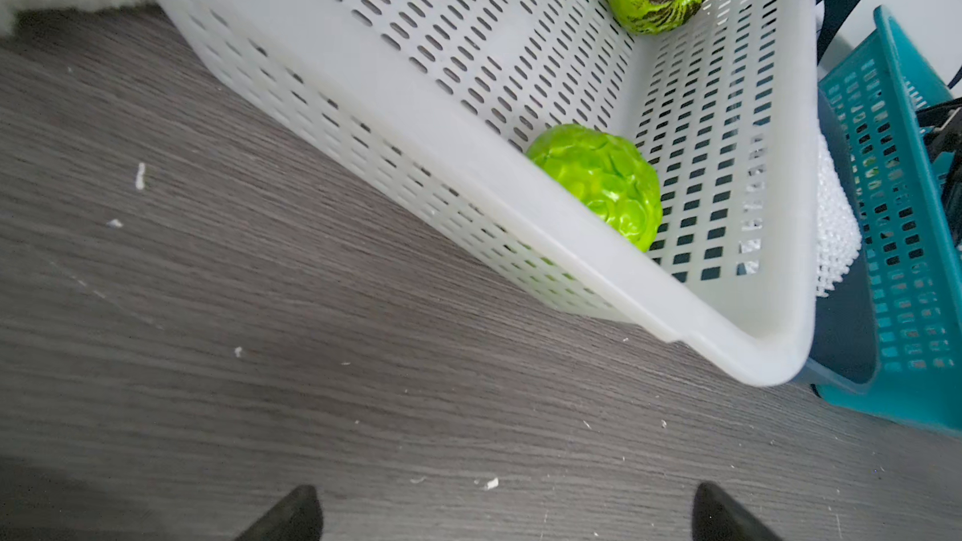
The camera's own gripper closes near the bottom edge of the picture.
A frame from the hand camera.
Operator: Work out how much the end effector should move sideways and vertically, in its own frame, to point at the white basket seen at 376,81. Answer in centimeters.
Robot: 2 cm to the left, then 9 cm up
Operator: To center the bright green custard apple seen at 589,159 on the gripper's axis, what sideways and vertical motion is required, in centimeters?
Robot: 4 cm to the right, then 6 cm up
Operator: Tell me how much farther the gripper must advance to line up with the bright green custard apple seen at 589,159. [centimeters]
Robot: roughly 10 cm
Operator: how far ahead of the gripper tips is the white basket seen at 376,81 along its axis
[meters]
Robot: roughly 0.02 m
